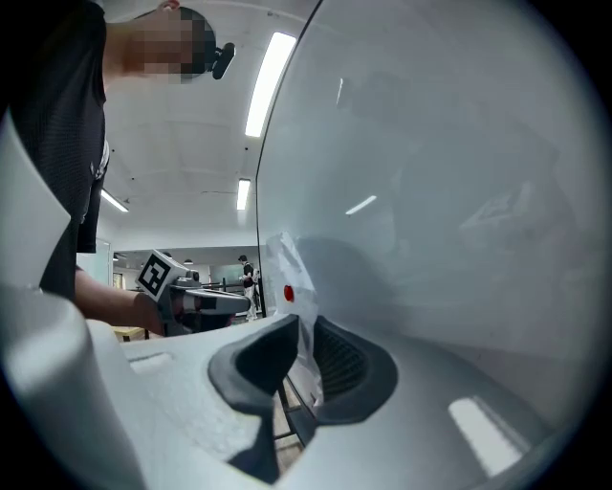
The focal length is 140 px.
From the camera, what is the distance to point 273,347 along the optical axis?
7.2 cm

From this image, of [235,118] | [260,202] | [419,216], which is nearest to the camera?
[419,216]

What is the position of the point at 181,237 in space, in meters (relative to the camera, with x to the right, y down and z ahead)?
(-3.943, -0.196, 3.703)

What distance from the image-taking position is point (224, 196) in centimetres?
418.0

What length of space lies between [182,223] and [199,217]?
0.605 meters

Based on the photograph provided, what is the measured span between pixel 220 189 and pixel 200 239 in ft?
5.489

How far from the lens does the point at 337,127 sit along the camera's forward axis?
10.9 centimetres

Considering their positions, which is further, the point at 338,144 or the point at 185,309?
the point at 185,309

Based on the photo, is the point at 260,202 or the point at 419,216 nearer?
the point at 419,216

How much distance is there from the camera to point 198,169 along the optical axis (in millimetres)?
2934

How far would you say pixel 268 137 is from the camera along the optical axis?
463 millimetres

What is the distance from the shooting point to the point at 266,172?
48.9 centimetres

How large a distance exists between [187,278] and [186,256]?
617.4 centimetres

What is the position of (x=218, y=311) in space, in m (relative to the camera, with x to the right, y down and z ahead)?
(-0.137, 0.104, 0.192)

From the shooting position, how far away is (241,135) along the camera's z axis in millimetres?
2350

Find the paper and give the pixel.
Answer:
(284, 263)

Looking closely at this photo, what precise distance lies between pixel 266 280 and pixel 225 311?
0.419 meters

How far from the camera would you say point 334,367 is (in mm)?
71
